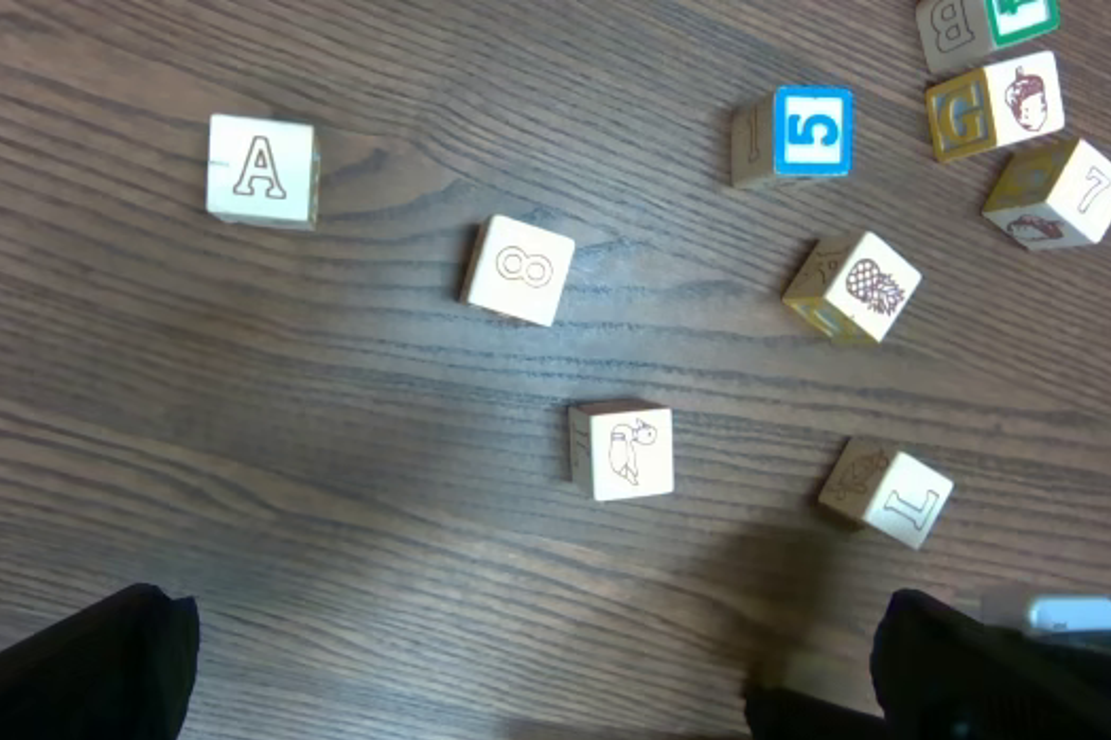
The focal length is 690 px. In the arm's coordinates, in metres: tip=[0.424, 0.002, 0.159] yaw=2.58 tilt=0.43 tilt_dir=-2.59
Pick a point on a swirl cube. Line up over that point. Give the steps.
Swirl cube: pixel (520, 270)
Spot straight below the gripper: (422, 441)
Gap right in the image ~ 0.029 m
Gap up in the image ~ 0.061 m
Image right, in the arm's axes = (cos(yaw), sin(yaw)) = (cos(2.58), sin(2.58)) = (-0.846, 0.533)
Image up, in the arm's axes = (-sin(yaw), cos(yaw)) = (-0.533, -0.846)
Move = gap right * image right + gap up * image up = 0.029 * (-0.846, 0.533) + 0.061 * (-0.533, -0.846) = (-0.057, -0.036) m
Goal = tip + move = (0.424, 0.002) + (-0.057, -0.036) = (0.367, -0.034) m
Length of the move = sqrt((-0.057)**2 + (-0.036)**2) = 0.067 m
Already lined up (within 0.02 m)? 0.067 >= 0.02, so no
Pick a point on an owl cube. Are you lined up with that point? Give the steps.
Owl cube: pixel (622, 452)
Spot straight below the gripper: (422, 441)
Gap right in the image ~ 0.067 m
Gap up in the image ~ -0.001 m
Image right, in the arm's axes = (cos(yaw), sin(yaw)) = (cos(2.58), sin(2.58)) = (-0.846, 0.533)
Image up, in the arm's axes = (-sin(yaw), cos(yaw)) = (-0.533, -0.846)
Move = gap right * image right + gap up * image up = 0.067 * (-0.846, 0.533) + (-0.001) * (-0.533, -0.846) = (-0.056, 0.037) m
Goal = tip + move = (0.424, 0.002) + (-0.056, 0.037) = (0.368, 0.039) m
Length of the move = sqrt((-0.056)**2 + 0.037**2) = 0.067 m
Lined up (within 0.02 m)? 0.067 >= 0.02, so no
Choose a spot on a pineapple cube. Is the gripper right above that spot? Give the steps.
Pineapple cube: pixel (853, 289)
Spot straight below the gripper: (422, 441)
Gap right in the image ~ 0.154 m
Gap up in the image ~ 0.058 m
Image right, in the arm's axes = (cos(yaw), sin(yaw)) = (cos(2.58), sin(2.58)) = (-0.846, 0.533)
Image up, in the arm's axes = (-sin(yaw), cos(yaw)) = (-0.533, -0.846)
Move = gap right * image right + gap up * image up = 0.154 * (-0.846, 0.533) + 0.058 * (-0.533, -0.846) = (-0.161, 0.033) m
Goal = tip + move = (0.424, 0.002) + (-0.161, 0.033) = (0.263, 0.035) m
Length of the move = sqrt((-0.161)**2 + 0.033**2) = 0.164 m
Lined up (within 0.02 m)? 0.164 >= 0.02, so no
